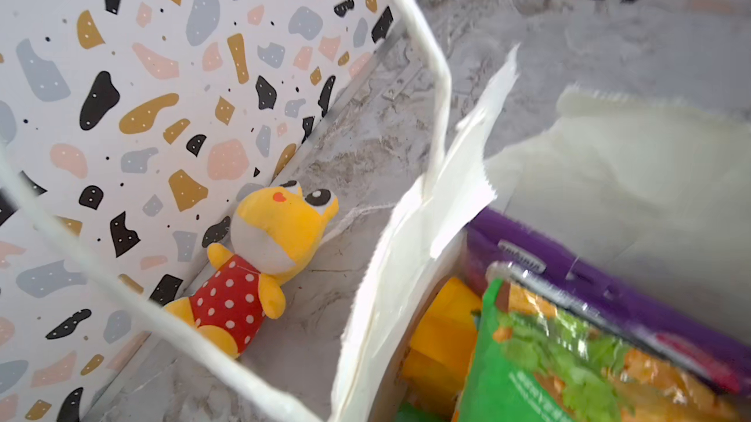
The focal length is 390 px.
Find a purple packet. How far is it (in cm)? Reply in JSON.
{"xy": [706, 352], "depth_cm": 16.9}
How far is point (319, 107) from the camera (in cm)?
57.4
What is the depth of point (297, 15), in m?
0.481
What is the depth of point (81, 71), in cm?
32.8
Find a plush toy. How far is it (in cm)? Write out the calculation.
Pixel: (280, 221)
Edges: (205, 336), (305, 195)
Size in pixels = sqrt((305 - 205)^2 + (336 - 195)^2) = 173 px
Actual size ≈ 16.3 cm
Distance from the camera = focal length * actual size / size in pixels = 390 * 16.3 / 173 = 36.7 cm
